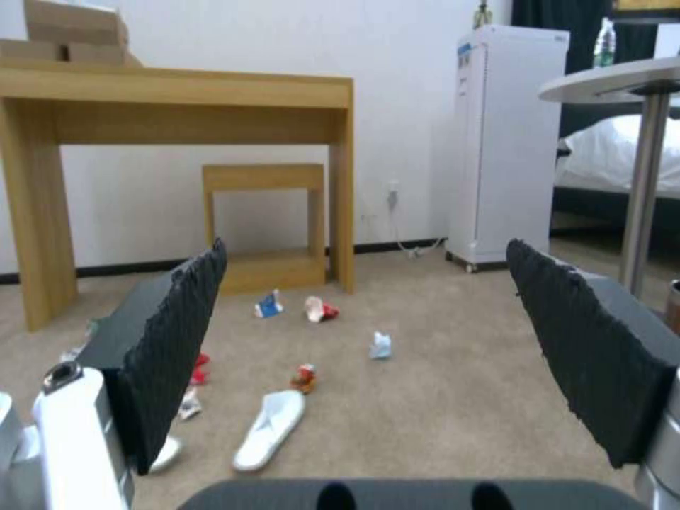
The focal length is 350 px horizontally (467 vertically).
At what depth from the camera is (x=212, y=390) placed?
3.316 feet

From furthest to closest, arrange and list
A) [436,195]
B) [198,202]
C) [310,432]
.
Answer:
[436,195] > [198,202] > [310,432]

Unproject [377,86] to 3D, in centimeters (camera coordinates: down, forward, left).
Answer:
(-83.4, 223.2, -23.9)

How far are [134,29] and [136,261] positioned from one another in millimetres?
961

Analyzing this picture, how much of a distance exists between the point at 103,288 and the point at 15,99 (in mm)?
754

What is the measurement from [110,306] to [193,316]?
181.6 cm

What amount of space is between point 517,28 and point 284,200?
148.9 centimetres

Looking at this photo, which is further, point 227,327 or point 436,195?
point 436,195

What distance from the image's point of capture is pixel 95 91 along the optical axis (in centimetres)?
129.0

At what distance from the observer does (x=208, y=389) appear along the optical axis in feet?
3.337

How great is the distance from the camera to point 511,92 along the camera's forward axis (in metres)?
1.828

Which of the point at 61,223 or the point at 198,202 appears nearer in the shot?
the point at 61,223

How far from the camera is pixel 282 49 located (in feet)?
6.712

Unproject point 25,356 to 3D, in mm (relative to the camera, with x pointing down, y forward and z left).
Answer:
(266, 1173, 1103)

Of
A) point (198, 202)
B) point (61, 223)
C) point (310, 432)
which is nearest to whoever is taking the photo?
point (310, 432)

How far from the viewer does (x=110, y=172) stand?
187.5 cm

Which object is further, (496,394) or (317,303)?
(317,303)

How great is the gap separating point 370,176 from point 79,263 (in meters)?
1.778

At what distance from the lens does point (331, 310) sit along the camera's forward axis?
1432mm

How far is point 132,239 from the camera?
1949mm

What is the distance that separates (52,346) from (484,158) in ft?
6.752

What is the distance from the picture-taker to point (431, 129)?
2.375m

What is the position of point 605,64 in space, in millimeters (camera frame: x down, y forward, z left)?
(-536, 1251, -990)
